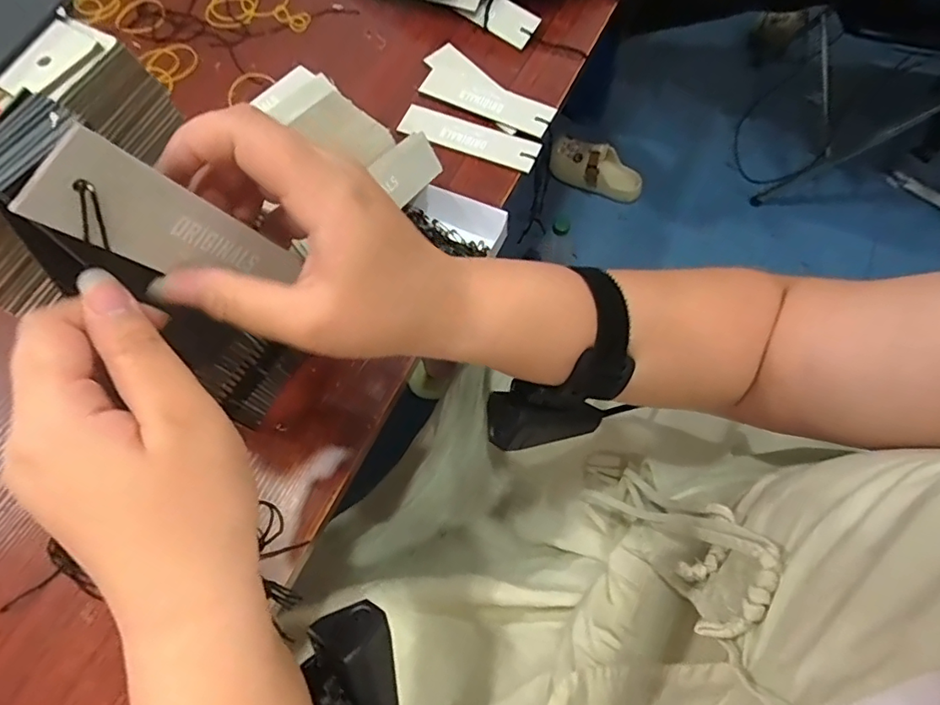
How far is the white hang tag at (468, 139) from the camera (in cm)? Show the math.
Endpoints: (403, 117), (535, 159)
Actual size ~ 12.4 cm
Size in pixels = sqrt((535 - 403)**2 + (159 - 117)**2) = 139 px
Focal length ~ 550 px
Depth = focal length * actual size / size in pixels = 550 * 12.4 / 139 = 49.1 cm
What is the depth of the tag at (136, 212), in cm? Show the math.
Endpoints: (43, 159), (293, 282)
Actual size ~ 10.4 cm
Size in pixels = sqrt((293 - 43)**2 + (282 - 159)**2) = 279 px
Depth = focal length * actual size / size in pixels = 550 * 10.4 / 279 = 20.5 cm
